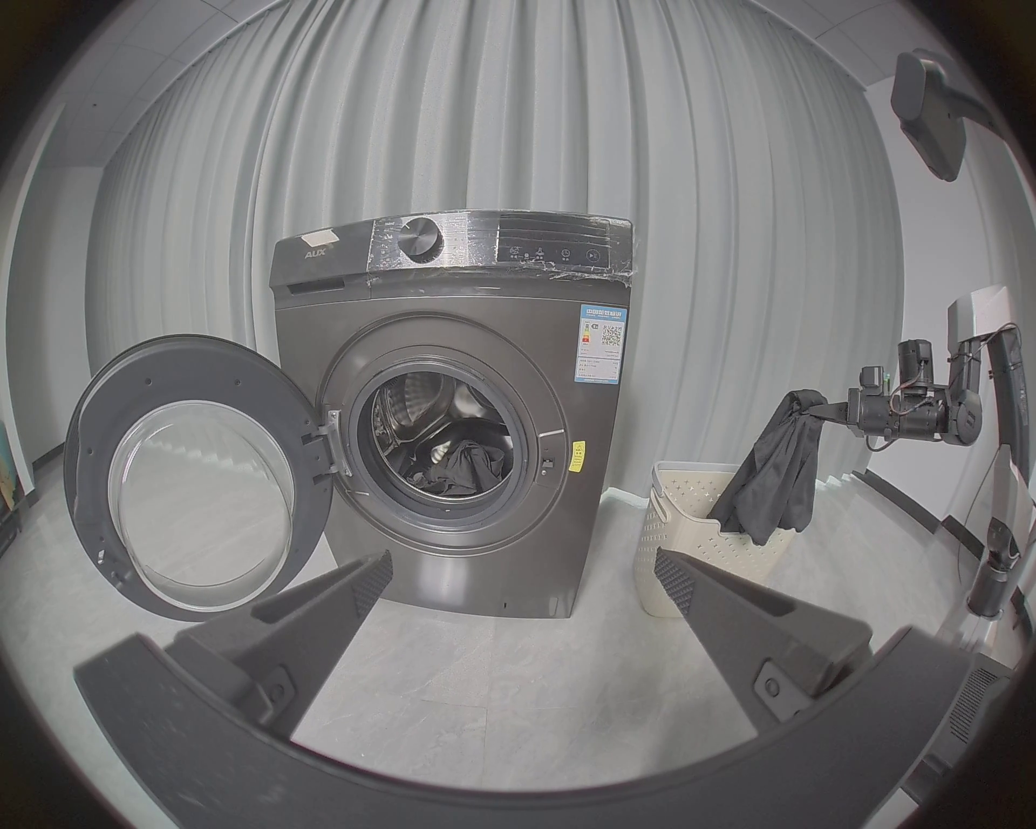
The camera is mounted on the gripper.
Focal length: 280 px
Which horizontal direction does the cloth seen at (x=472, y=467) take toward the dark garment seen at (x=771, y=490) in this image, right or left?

Right.

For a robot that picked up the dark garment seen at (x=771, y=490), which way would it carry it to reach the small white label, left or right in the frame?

Left.

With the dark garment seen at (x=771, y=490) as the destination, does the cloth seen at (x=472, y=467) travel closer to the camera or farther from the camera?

Closer.

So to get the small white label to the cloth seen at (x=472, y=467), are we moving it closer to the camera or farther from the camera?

Farther.

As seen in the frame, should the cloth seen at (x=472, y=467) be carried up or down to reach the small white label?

Up.

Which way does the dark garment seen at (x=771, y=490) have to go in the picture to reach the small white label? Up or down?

Up.

